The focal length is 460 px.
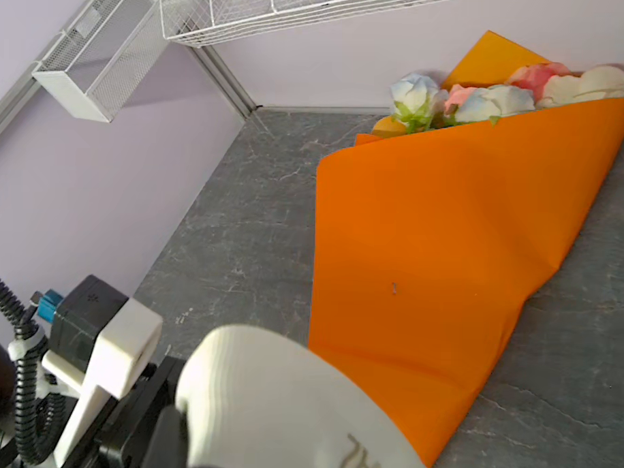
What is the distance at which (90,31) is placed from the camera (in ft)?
2.214

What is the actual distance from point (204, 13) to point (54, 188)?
384mm

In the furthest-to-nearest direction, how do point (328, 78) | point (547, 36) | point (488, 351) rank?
1. point (328, 78)
2. point (547, 36)
3. point (488, 351)

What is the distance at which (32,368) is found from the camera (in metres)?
0.206

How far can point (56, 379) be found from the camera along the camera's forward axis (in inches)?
8.51

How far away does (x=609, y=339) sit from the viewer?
501mm

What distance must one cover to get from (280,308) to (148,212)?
0.363m

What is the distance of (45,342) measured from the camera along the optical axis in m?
0.204

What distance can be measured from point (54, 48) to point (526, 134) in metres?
0.659

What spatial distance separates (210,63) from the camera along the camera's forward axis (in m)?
0.908

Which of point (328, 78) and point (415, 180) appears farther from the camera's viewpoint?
point (328, 78)

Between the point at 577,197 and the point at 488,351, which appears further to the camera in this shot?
the point at 577,197

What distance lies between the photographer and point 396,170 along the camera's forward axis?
0.606 metres

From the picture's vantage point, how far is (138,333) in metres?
0.210

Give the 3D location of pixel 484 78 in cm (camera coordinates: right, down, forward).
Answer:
(21.2, -19.2, 65.7)

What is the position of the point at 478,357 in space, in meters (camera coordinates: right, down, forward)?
(0.142, 0.102, 0.499)

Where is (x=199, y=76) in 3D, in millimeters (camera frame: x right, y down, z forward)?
(-231, -307, 908)

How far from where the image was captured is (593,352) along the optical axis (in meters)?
0.499

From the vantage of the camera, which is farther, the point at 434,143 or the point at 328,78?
the point at 328,78

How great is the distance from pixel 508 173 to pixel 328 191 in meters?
0.193

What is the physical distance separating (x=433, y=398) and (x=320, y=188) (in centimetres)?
26.0

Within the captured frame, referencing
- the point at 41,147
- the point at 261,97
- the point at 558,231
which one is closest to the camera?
the point at 558,231

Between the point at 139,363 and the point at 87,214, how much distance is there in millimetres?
663
